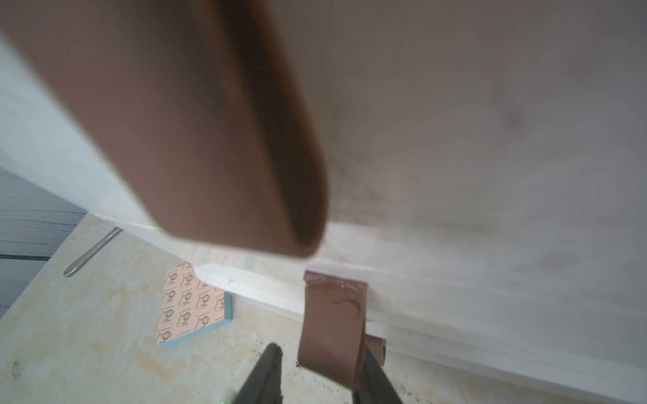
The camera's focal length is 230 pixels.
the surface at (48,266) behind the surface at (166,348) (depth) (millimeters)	126
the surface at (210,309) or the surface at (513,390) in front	surface at (513,390)
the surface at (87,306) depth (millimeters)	285
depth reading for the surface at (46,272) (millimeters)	346
